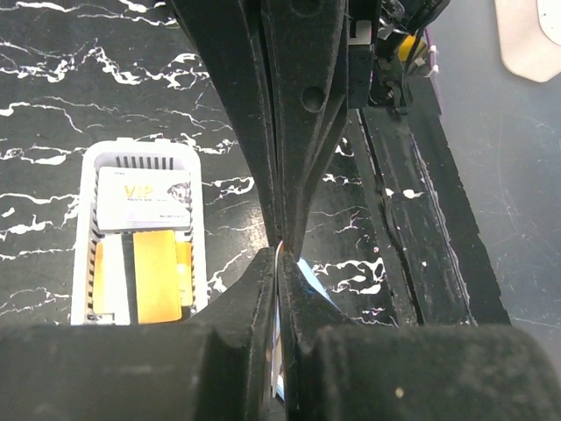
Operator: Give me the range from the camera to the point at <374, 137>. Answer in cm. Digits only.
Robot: 50.6
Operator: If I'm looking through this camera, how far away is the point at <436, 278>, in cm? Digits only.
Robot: 45.6
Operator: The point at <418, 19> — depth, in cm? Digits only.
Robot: 44.8
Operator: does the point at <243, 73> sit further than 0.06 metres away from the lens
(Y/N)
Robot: Y
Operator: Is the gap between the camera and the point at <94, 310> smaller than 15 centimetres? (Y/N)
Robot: N
